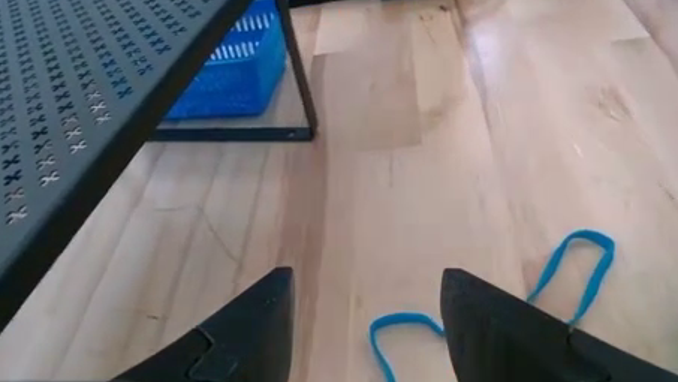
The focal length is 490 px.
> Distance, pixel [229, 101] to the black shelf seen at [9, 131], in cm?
21.9cm
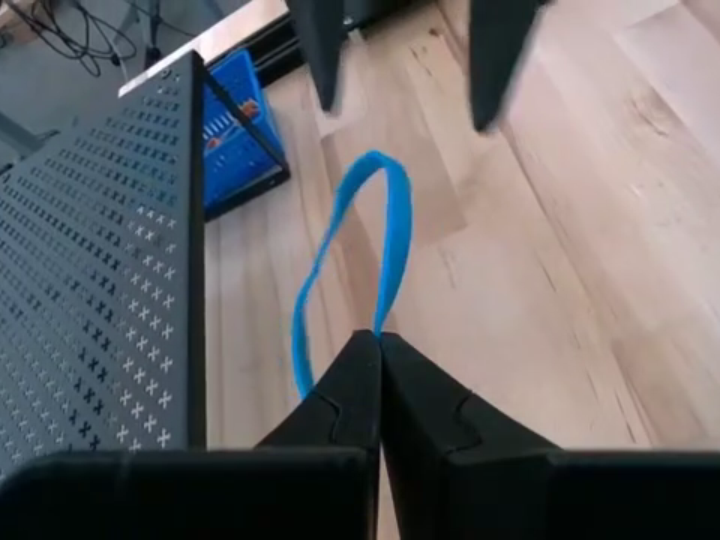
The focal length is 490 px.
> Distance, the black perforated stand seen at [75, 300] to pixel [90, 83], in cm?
298.6cm
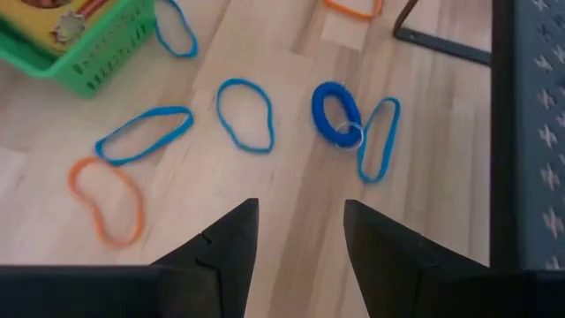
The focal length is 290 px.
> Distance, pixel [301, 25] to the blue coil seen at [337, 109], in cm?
9.4cm
